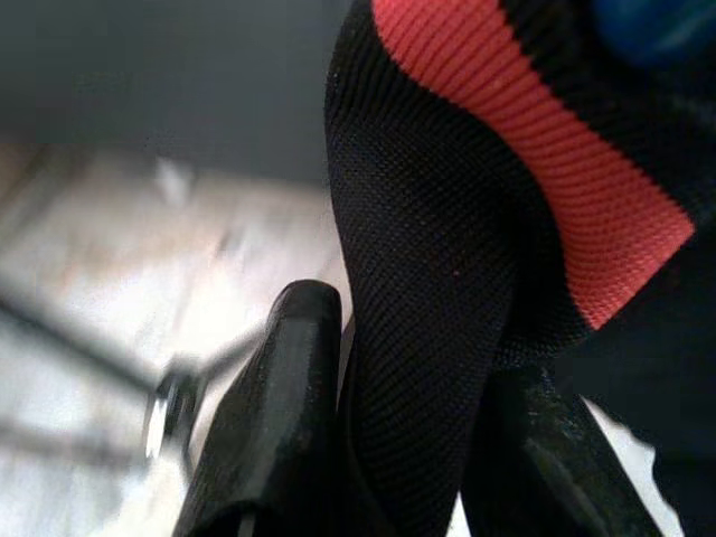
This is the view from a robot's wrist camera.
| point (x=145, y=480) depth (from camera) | 616 mm |
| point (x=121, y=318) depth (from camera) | 742 mm |
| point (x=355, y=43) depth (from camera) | 58 mm |
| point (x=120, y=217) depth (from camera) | 828 mm |
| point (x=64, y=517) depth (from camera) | 601 mm |
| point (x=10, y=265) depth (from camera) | 797 mm |
